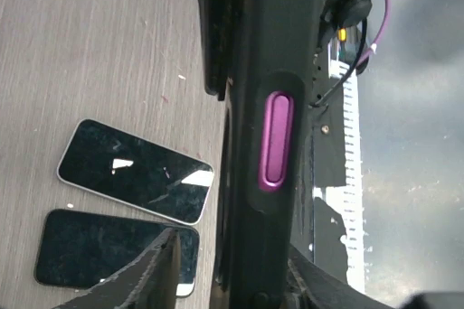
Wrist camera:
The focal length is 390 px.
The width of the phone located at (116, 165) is 6.8 cm.
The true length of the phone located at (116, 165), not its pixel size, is 14.7 cm.
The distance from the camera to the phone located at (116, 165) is 39.2 cm.
